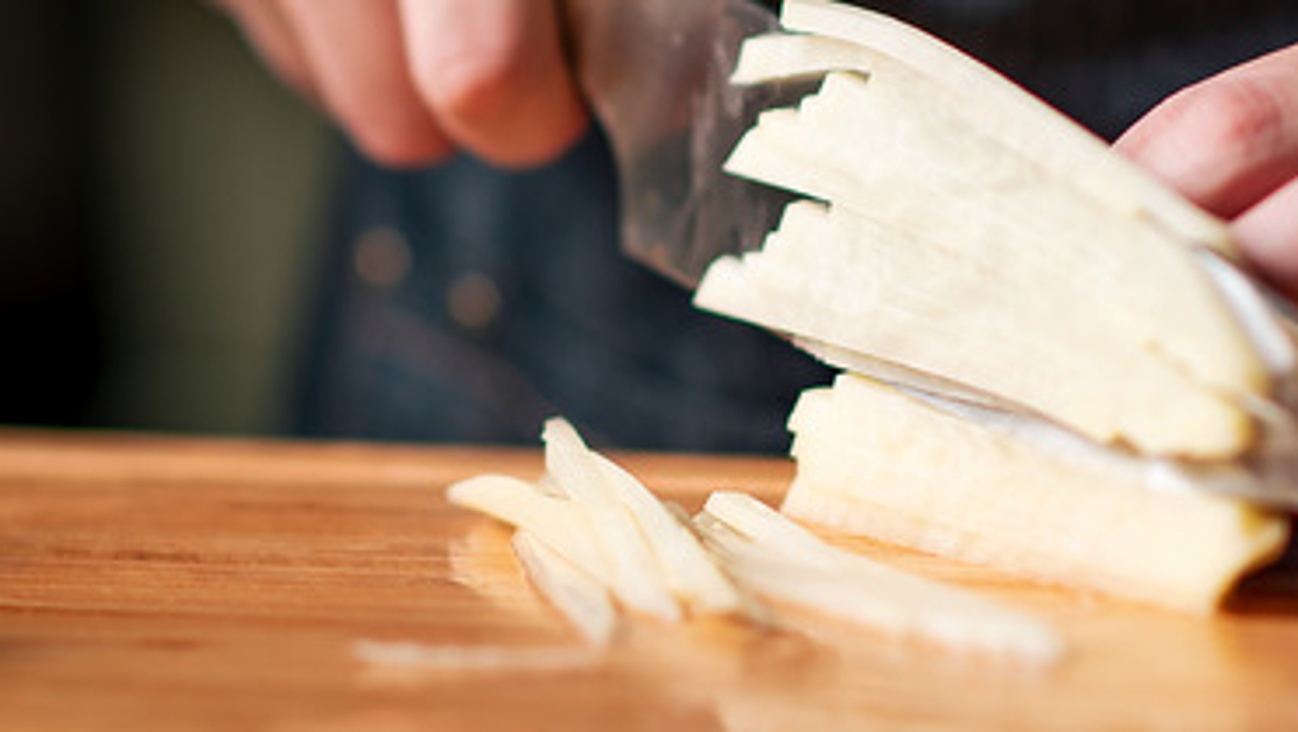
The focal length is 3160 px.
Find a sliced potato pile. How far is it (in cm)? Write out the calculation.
Position in the image: (715, 562)
Endpoints: (449, 499), (1058, 646)
Apparent size = sqrt((1058 - 449)^2 + (646 - 499)^2) = 626 px
Physical size ≈ 9.9 cm
Distance from the camera = focal length * physical size / apparent size = 3160 * 9.9 / 626 = 50.0 cm
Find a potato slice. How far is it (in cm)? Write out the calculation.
Position in the image: (1019, 499)
Endpoints: (795, 439), (1268, 562)
Apparent size = sqrt((1268 - 795)^2 + (562 - 439)^2) = 489 px
Physical size ≈ 7.9 cm
Distance from the camera = focal length * physical size / apparent size = 3160 * 7.9 / 489 = 51.1 cm
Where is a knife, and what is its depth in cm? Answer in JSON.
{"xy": [711, 215], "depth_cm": 62.6}
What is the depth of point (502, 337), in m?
0.83
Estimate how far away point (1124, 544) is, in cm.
49.1
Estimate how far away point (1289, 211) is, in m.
0.48
